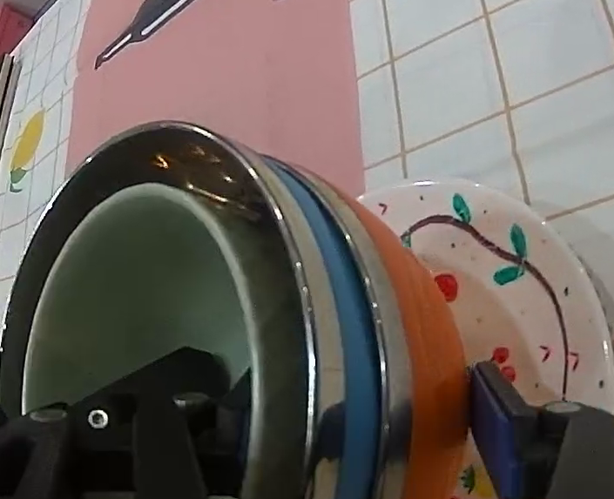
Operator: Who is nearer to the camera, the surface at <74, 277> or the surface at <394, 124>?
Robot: The nearer one is the surface at <74, 277>.
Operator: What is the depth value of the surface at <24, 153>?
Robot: 23.1 in.
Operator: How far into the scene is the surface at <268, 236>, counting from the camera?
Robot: The depth is 4.9 in.
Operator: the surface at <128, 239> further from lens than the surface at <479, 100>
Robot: no
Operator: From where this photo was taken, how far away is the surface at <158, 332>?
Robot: I'd estimate 6.5 in.
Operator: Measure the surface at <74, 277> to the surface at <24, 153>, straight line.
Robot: It comes to 19.2 in.
